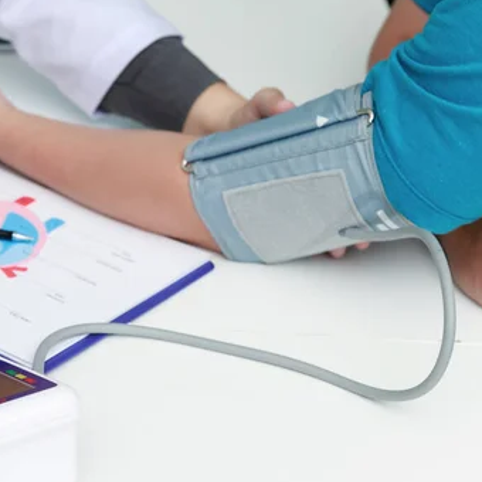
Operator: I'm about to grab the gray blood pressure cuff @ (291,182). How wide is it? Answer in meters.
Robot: 0.139 meters
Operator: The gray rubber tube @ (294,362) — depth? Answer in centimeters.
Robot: 106.9 centimeters
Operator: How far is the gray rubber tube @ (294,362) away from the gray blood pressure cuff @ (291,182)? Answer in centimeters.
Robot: 15.6 centimeters
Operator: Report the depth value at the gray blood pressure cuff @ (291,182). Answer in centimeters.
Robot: 115.6 centimeters
